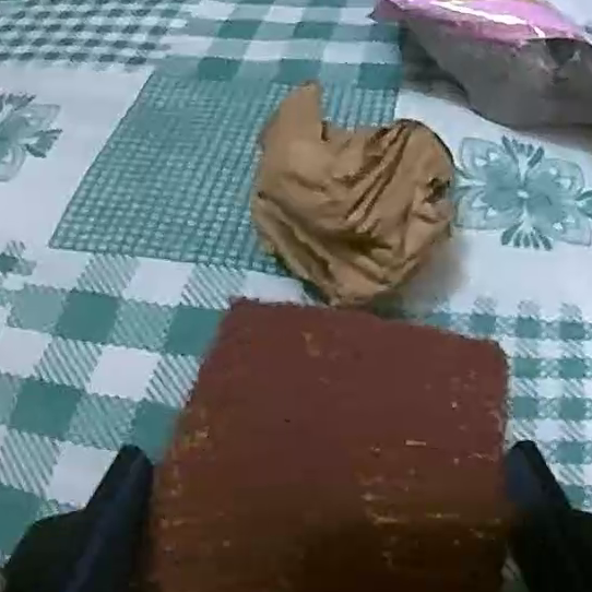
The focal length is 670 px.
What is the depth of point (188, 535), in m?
0.106
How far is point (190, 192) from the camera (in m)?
0.174
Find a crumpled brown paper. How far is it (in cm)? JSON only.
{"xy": [353, 208], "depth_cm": 13.0}
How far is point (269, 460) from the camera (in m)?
0.116
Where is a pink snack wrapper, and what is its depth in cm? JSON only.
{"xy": [540, 60], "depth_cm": 16.9}
